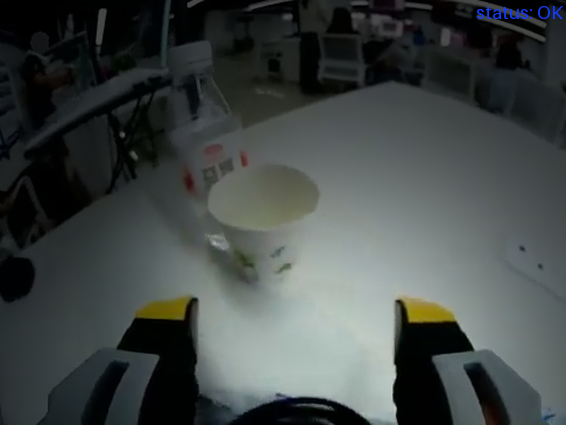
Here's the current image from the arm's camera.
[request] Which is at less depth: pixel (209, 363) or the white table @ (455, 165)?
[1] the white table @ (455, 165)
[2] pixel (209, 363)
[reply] 2
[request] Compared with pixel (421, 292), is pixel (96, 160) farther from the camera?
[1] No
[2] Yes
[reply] 2
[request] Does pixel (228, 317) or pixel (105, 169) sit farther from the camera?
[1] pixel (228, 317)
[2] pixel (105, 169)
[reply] 2
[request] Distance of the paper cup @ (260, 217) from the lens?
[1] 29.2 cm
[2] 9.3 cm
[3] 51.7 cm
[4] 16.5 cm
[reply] 4
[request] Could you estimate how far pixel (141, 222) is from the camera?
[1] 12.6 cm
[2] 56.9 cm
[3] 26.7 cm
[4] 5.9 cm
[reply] 3
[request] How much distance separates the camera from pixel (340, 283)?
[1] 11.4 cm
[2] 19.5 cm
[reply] 2
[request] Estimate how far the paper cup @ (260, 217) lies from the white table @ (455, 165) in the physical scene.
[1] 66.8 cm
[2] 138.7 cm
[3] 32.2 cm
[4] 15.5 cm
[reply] 3
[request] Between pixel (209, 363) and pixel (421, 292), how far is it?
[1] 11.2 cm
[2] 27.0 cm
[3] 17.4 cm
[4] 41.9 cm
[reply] 3
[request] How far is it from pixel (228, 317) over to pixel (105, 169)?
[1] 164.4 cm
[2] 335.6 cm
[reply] 1
